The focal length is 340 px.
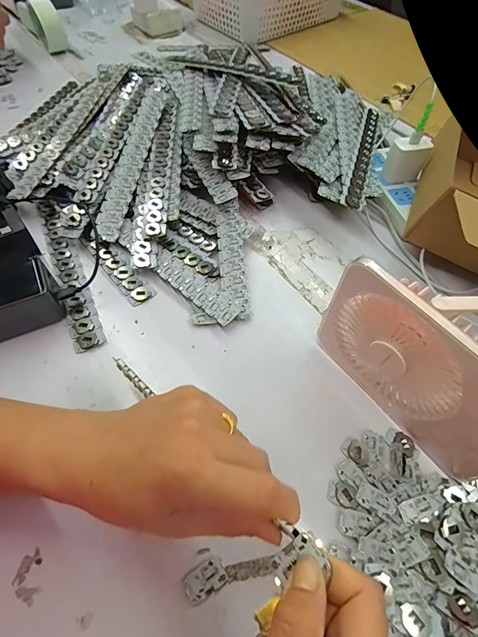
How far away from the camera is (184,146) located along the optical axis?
1.523 ft

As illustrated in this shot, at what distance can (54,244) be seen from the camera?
41.9 centimetres

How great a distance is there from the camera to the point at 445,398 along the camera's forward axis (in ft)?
0.86

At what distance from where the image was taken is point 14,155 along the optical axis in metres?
0.47

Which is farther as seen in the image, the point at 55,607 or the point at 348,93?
the point at 348,93

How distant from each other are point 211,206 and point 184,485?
1.142 feet

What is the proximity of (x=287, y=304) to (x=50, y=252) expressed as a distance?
0.29 metres

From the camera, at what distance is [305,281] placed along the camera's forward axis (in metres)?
0.40

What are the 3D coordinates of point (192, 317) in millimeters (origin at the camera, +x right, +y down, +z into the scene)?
(-50, -3, 370)

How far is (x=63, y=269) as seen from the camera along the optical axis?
39.9cm

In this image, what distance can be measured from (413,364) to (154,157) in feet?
1.31

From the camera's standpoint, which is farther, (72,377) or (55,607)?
(72,377)

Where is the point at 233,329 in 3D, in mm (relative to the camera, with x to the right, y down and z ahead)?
(-4, 11, 365)

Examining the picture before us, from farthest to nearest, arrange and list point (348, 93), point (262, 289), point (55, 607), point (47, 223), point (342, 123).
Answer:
point (348, 93)
point (342, 123)
point (47, 223)
point (262, 289)
point (55, 607)

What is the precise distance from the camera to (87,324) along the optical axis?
1.182 ft

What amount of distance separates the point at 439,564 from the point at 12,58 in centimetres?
101.8

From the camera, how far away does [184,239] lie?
419 millimetres

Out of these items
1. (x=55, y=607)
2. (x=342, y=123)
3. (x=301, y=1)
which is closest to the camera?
(x=55, y=607)

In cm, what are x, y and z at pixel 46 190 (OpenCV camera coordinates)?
(-24.4, -16.4, 43.6)

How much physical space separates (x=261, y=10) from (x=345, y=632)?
3.153 feet

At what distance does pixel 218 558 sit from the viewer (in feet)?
0.85

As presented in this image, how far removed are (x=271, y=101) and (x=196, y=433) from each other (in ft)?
1.47

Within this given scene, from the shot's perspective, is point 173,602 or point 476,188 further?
point 476,188
